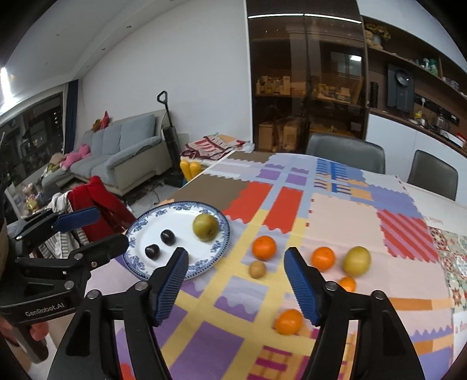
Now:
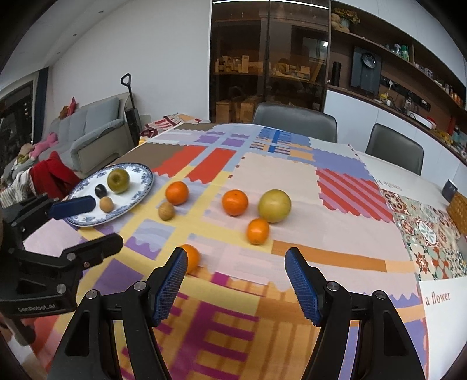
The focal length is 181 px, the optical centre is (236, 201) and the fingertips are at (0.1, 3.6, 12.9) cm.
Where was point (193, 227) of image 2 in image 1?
[286, 286]
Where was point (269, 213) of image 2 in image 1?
[356, 270]
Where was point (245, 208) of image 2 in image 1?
[332, 264]
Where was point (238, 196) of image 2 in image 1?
[329, 255]
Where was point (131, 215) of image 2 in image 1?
[213, 270]
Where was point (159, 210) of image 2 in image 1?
[250, 268]
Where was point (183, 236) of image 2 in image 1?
[279, 297]
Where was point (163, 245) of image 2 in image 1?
[259, 307]
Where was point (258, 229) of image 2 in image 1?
[348, 287]
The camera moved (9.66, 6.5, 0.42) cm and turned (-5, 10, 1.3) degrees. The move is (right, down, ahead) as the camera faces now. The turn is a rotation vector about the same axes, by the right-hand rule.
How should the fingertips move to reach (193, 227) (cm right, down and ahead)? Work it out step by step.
Same point in image 1: (286, 286)
Lens distortion: too large to triangulate
Depth ≈ 25.7 cm
Right of the camera ≈ -6.3 cm
Down from the camera ≈ 3.8 cm
Offset = (right, down, depth) − fingertips = (-6.3, 3.8, 25.7) − (0.1, 3.6, 12.9) = (-6.4, 0.2, 12.8) cm
Between the fingers? no
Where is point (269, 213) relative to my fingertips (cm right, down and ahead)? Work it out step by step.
Same point in image 1: (356, 270)
Lens distortion: too large to triangulate
Depth ≈ 24.9 cm
Right of the camera ≈ 4.7 cm
Down from the camera ≈ 1.6 cm
Offset = (right, down, depth) − fingertips = (4.7, 1.6, 24.9) − (0.1, 3.6, 12.9) = (4.6, -2.0, 12.0) cm
Between the fingers? no
